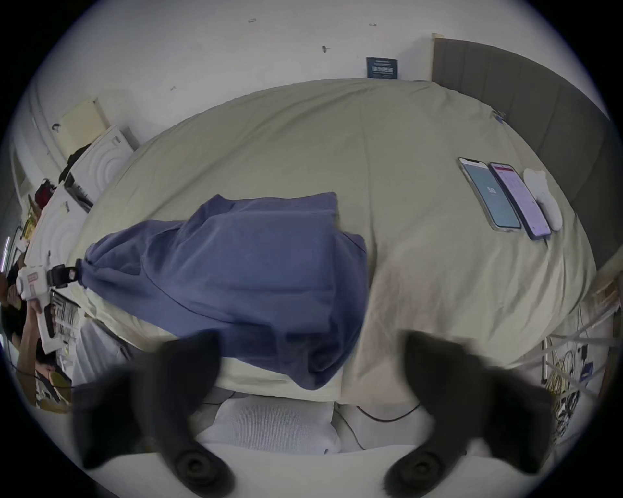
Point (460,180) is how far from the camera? 203 mm
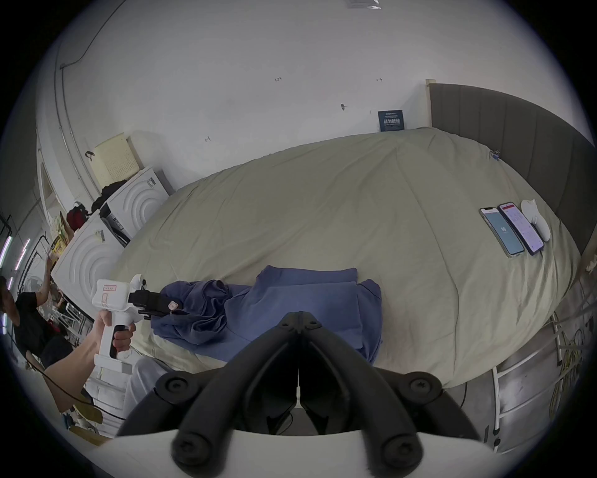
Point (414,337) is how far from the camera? 182 mm
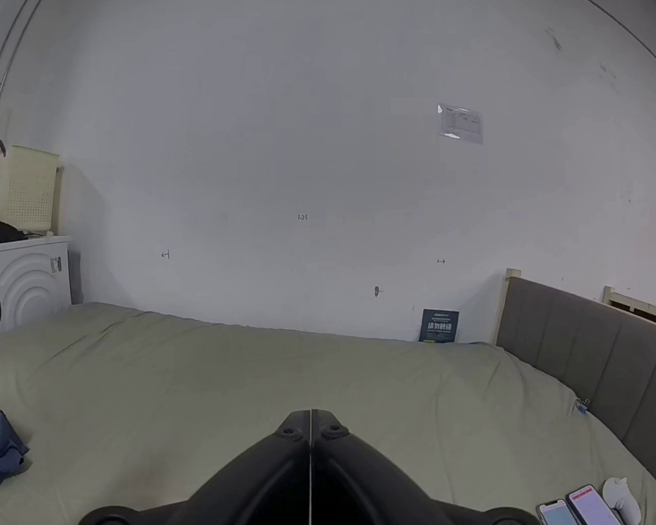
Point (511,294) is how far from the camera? 1071 mm
